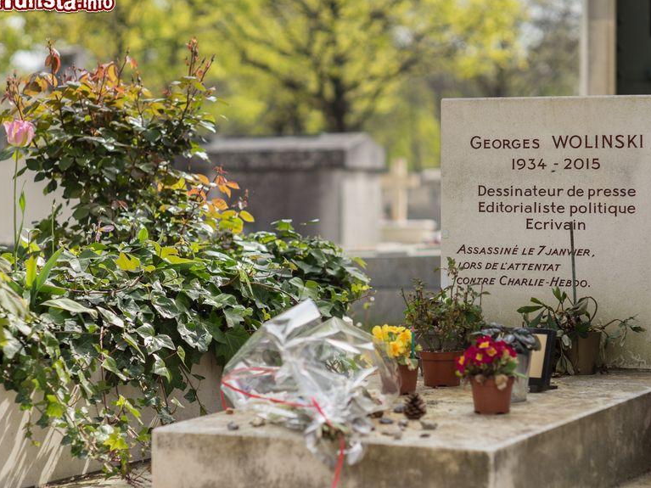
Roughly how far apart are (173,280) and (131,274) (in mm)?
235

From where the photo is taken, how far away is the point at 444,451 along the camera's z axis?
4.17 meters

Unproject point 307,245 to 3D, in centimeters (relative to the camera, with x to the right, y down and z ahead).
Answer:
(-11, 1, 717)

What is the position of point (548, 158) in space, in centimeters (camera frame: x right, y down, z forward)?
(127, -49, 630)

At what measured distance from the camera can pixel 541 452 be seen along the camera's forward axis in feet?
14.6

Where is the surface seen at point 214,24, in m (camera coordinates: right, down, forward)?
(-2.61, -5.17, 26.35)

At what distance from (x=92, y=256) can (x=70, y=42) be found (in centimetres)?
1923

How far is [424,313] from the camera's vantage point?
592 centimetres

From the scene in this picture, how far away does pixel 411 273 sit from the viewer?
10156mm

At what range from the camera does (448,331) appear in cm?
583

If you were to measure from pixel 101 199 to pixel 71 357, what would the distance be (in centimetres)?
172

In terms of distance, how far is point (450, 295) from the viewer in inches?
249

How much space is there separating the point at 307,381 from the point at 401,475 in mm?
609

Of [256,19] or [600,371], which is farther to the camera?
[256,19]

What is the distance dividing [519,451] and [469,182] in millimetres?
2469

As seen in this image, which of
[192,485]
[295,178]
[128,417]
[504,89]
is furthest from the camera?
[504,89]

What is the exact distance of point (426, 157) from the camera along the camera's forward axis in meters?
49.8

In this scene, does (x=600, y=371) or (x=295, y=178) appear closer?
(x=600, y=371)

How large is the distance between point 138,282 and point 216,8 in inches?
826

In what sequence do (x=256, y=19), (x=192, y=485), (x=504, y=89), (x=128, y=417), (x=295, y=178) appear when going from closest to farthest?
(x=192, y=485), (x=128, y=417), (x=295, y=178), (x=256, y=19), (x=504, y=89)

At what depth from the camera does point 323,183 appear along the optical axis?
14323 mm

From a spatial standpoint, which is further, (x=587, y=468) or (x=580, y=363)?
(x=580, y=363)

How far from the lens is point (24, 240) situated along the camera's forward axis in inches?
245
